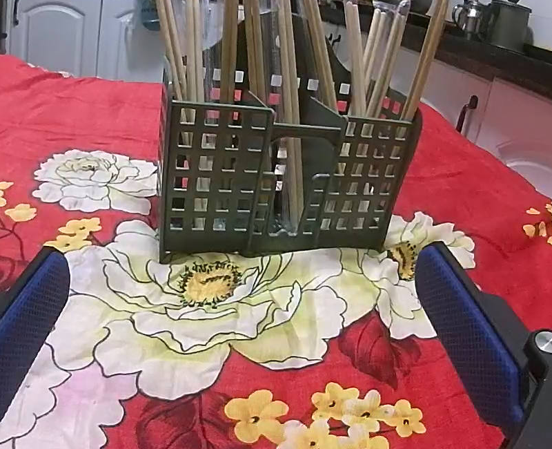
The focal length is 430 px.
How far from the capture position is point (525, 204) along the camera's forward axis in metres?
0.427

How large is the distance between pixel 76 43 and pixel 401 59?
4.265 feet

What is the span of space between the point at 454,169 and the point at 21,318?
1.647ft

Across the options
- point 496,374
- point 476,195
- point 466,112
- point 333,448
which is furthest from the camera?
point 466,112

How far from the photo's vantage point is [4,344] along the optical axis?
73 millimetres

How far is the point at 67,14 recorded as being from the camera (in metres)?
1.404

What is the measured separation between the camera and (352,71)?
0.317 meters

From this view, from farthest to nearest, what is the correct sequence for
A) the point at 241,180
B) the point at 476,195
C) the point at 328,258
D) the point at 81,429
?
the point at 476,195, the point at 328,258, the point at 241,180, the point at 81,429

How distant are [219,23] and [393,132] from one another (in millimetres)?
146

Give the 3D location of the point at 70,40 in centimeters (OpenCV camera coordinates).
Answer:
(-84.0, -72.4, 146.5)

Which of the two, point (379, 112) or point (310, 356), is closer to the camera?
point (310, 356)

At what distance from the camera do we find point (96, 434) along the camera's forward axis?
15.0cm

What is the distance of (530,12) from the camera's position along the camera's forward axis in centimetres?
101.5

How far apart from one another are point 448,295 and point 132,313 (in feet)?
0.563

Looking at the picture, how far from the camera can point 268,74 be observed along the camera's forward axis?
0.288 m

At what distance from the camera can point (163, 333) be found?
214 mm

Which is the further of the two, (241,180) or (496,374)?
(241,180)

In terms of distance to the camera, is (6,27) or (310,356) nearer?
(310,356)

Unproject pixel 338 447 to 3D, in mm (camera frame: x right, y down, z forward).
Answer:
(30, 103, 174)

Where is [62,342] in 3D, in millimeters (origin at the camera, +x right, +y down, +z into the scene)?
(-102, 63, 187)

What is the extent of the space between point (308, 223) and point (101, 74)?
1598 mm

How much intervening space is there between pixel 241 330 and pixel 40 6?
1726mm

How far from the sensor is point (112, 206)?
1.002 feet
